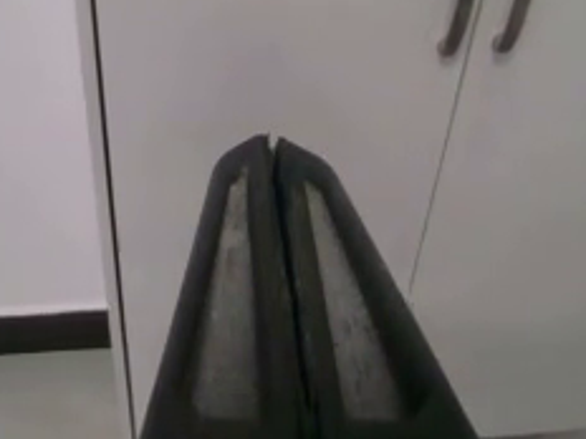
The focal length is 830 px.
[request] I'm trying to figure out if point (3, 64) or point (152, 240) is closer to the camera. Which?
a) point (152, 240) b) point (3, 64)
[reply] a) point (152, 240)
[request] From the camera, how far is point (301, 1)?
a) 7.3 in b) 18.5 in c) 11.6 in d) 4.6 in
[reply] b) 18.5 in
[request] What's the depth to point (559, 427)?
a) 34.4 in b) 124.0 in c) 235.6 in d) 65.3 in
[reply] a) 34.4 in
